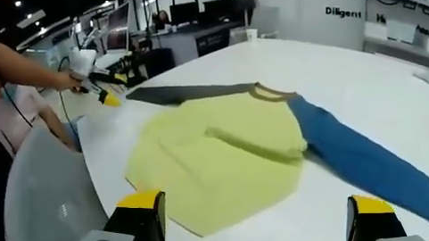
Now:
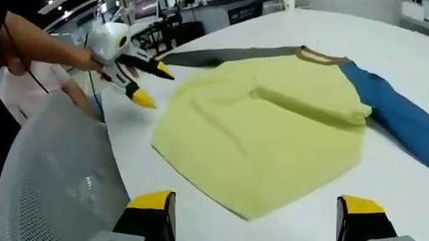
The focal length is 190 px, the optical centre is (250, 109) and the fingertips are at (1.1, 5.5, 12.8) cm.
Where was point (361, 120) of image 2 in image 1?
[298, 154]
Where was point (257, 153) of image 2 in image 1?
[209, 185]
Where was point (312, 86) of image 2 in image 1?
[259, 124]
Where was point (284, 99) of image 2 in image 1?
[234, 138]
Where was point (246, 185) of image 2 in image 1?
[200, 210]
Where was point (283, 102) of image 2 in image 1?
[232, 140]
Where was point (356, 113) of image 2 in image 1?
[292, 149]
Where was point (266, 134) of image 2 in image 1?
[216, 169]
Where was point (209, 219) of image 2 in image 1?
[171, 236]
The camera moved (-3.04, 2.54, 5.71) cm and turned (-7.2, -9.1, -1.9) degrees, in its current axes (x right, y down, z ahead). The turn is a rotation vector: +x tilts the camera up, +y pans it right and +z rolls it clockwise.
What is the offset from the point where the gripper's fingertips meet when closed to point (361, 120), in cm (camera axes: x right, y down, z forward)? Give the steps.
Match in image 1: (298, 154)
Lens distortion: too large to triangulate
Depth by eye ≈ 23.1 cm
Right of the camera ≈ 15.4 cm
Down from the camera ≈ 1.4 cm
Offset = (right, down, depth) - fingertips = (15.4, 1.4, 23.1) - (1.1, 5.5, 12.8) = (14.3, -4.1, 10.3) cm
Between the fingers? no
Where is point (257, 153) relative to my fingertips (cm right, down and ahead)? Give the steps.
Match in image 1: (209, 185)
Lens distortion: too large to triangulate
Depth by eye ≈ 23.2 cm
Right of the camera = (x - centre x) * depth / focal length = (257 - 250) * 23.2 / 190 = 0.9 cm
Down from the camera = (y - centre y) * depth / focal length = (153 - 109) * 23.2 / 190 = 5.4 cm
Offset = (right, down, depth) - fingertips = (0.9, 5.4, 23.2) - (1.1, 5.5, 12.8) = (-0.2, -0.1, 10.4) cm
Between the fingers? no
